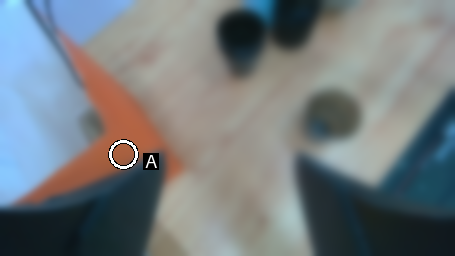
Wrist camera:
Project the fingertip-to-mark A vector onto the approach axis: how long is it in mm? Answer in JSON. {"answer_mm": 53}
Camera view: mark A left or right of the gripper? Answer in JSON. {"answer": "left"}
